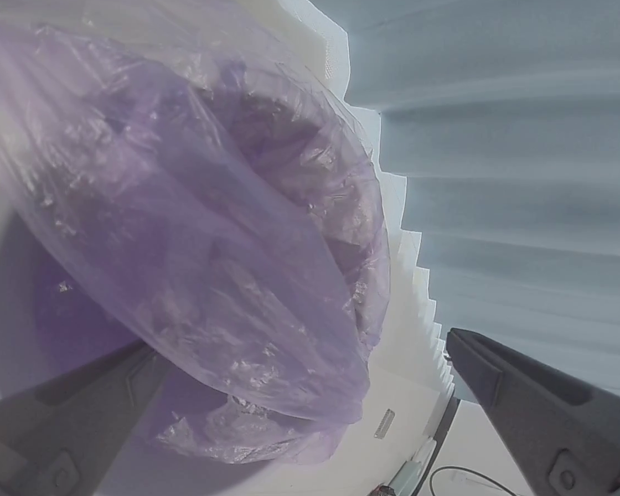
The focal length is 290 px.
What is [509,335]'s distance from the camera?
37.41 inches

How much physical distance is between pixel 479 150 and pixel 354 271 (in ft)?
1.38

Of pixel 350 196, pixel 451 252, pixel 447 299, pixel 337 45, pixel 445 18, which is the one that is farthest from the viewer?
pixel 447 299

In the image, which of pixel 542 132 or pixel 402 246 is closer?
pixel 542 132

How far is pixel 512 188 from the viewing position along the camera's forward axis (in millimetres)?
546

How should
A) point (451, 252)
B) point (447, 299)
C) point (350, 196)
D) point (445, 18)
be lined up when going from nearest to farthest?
point (350, 196) → point (445, 18) → point (451, 252) → point (447, 299)

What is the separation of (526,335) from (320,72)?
3.604ft

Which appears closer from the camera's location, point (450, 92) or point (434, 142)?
point (450, 92)

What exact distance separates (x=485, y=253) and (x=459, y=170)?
0.35 metres

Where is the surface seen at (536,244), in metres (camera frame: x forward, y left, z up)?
(0.525, -0.488, -0.011)

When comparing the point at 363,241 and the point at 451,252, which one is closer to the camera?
the point at 363,241

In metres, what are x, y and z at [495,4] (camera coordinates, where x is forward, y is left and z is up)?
(0.284, -0.286, 0.352)

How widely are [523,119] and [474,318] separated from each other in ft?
2.66

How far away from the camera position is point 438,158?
1.667ft

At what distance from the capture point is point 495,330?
3.216 feet

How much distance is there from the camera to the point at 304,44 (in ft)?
1.40

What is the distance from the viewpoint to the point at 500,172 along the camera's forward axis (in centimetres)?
44.4

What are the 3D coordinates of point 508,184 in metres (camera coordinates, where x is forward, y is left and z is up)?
(0.553, -0.447, 0.127)

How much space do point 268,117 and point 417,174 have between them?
51.8 centimetres

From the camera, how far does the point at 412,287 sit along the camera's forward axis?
0.94m

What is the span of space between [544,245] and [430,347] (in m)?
0.89

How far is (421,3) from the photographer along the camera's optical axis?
345 mm

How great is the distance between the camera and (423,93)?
1.314 feet
